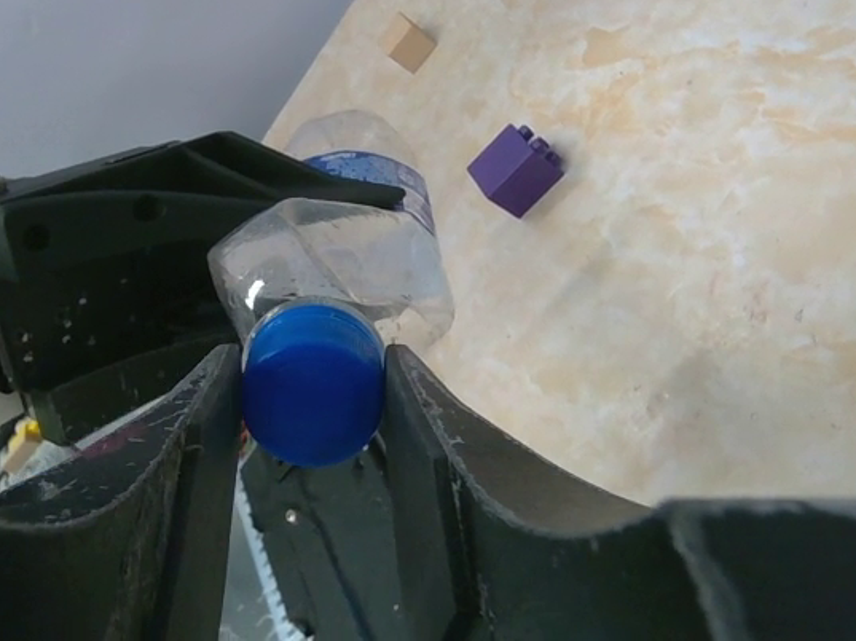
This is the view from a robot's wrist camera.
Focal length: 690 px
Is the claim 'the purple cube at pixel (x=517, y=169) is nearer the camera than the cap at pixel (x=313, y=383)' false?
Yes

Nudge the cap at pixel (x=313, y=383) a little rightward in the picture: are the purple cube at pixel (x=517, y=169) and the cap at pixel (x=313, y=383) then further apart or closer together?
Closer together

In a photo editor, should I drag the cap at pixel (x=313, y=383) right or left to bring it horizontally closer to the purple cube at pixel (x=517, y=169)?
Right

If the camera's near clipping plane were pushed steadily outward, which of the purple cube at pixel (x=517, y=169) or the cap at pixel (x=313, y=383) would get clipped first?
The cap

